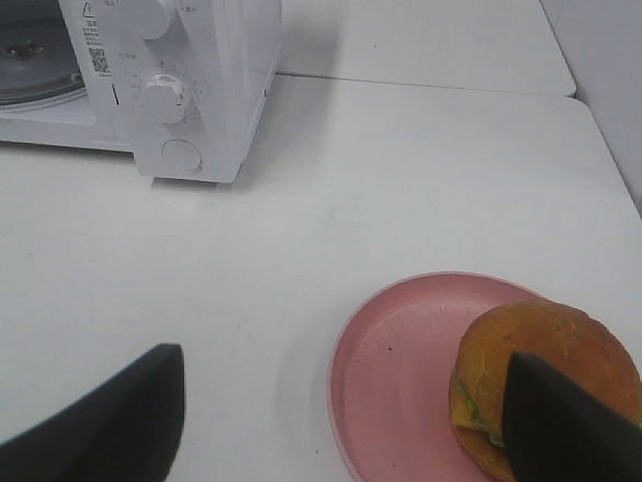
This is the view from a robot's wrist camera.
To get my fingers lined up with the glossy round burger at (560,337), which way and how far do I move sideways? Something like 11.3 cm to the right.
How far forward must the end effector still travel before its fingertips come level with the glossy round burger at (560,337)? Approx. 15.0 cm.
